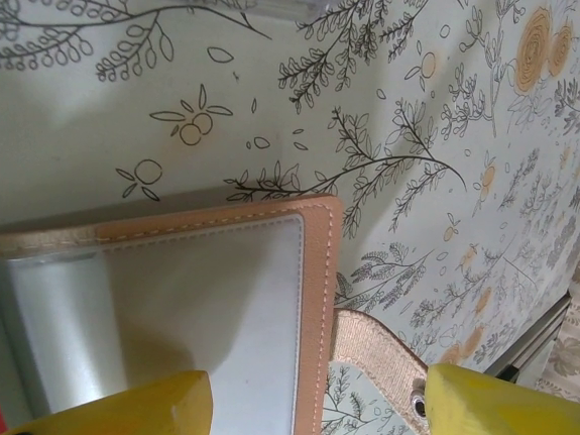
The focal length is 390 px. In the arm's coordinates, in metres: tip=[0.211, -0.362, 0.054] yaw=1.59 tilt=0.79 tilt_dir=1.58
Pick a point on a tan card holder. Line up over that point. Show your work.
Tan card holder: at (318, 304)
Going straight down, the gripper lands at: (260, 344)
Error right in the picture ≈ 0.018 m
Error up in the picture ≈ 0.006 m
Picture right, in the arm's axes = (cos(yaw), sin(yaw)) = (cos(1.59), sin(1.59)) = (-0.019, 1.000)
Picture up, in the arm's axes = (-sin(yaw), cos(yaw)) = (-1.000, -0.019)
Move = error right × picture right + error up × picture up = 0.018 × (-0.019, 1.000) + 0.006 × (-1.000, -0.019) = (-0.006, 0.018) m
Goal = tip + move = (0.211, -0.362) + (-0.006, 0.018) = (0.205, -0.344) m
Length of the move = √((-0.006)² + 0.018²) = 0.019 m
Already lined up (within 0.02 m)? 0.019 < 0.02, so yes
